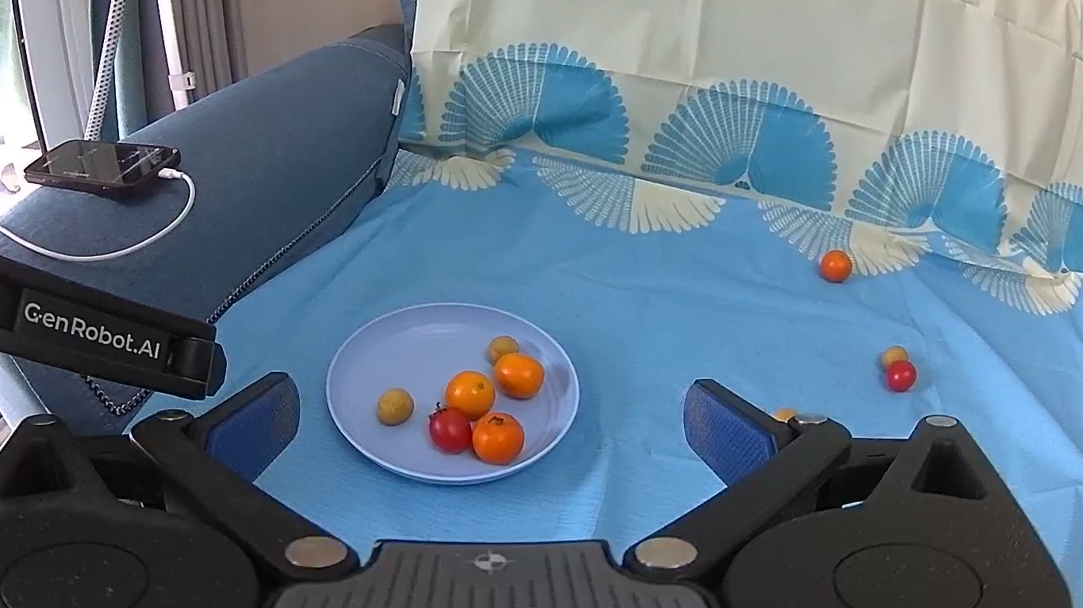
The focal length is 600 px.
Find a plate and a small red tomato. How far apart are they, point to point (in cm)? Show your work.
Plate: at (412, 348), depth ≈ 50.1 cm
Small red tomato: at (448, 427), depth ≈ 40.8 cm
Difference in the image plane ≈ 5.5 cm
Depth difference = 50.1 - 40.8 = 9.3 cm
Straight-line distance = sqrt(difference in the image plane^2 + depth difference^2) = sqrt(5.5^2 + 9.3^2) = 10.8 cm
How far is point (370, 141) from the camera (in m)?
0.746
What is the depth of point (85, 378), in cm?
33.6
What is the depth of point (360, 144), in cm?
72.3
